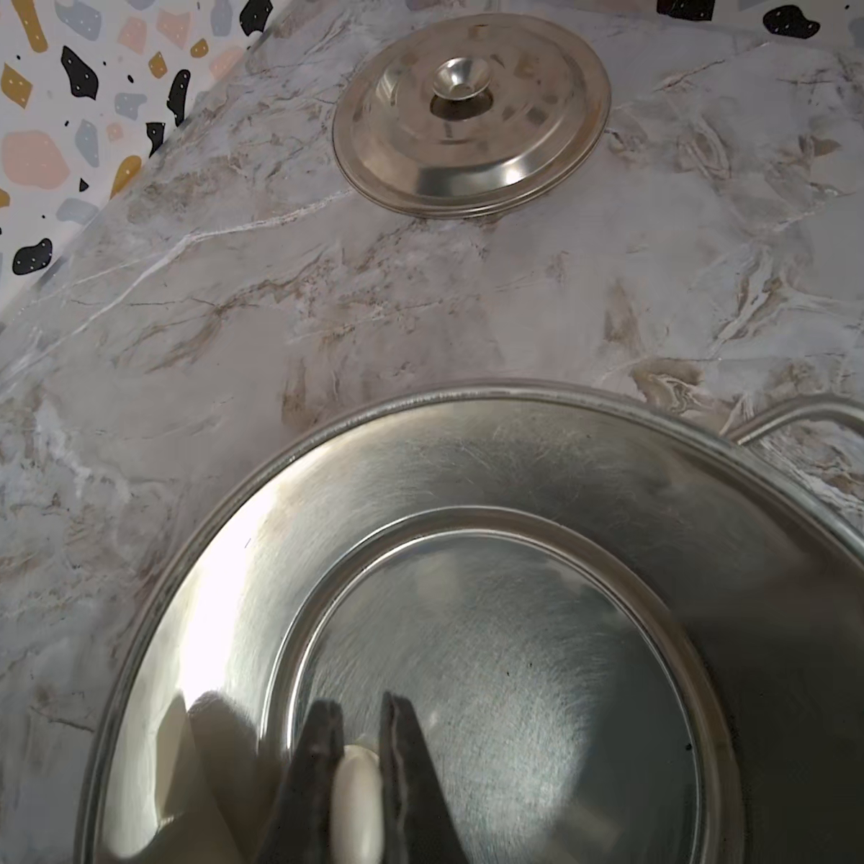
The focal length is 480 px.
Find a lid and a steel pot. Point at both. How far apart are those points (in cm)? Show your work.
Lid: at (470, 115), depth ~ 44.9 cm
Steel pot: at (686, 682), depth ~ 27.1 cm
Difference in the image plane ~ 42.0 cm
Depth difference = 44.9 - 27.1 = 17.8 cm
Distance = sqrt(difference in the image plane**2 + depth difference**2) = sqrt(42.0**2 + 17.8**2) = 45.6 cm
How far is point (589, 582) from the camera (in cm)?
30.0
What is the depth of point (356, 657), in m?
0.308
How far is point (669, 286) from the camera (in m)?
0.368
